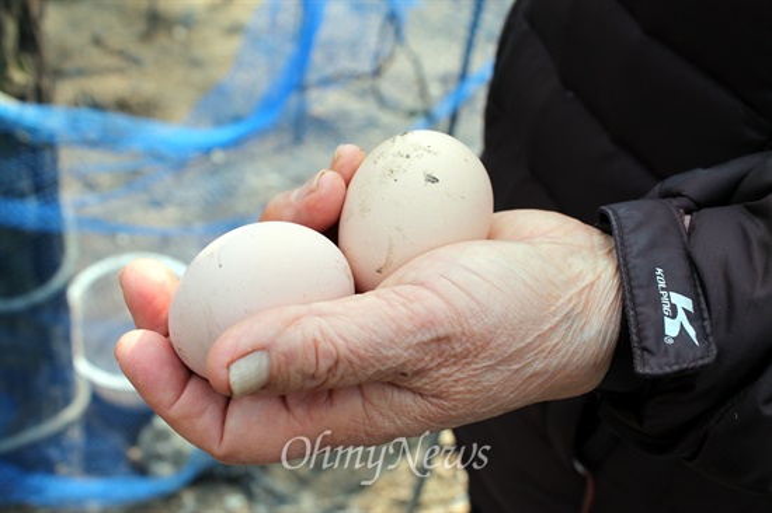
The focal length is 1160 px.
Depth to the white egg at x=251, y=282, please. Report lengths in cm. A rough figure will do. That's 34 cm.
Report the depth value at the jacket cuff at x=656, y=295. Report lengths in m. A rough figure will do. Close to 0.32 m.
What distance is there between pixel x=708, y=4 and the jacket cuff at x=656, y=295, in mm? 92 mm
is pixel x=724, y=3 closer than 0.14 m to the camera No.
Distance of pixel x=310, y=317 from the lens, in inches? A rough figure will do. That's 12 in.
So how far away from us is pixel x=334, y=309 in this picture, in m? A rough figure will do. Approximately 0.31 m.
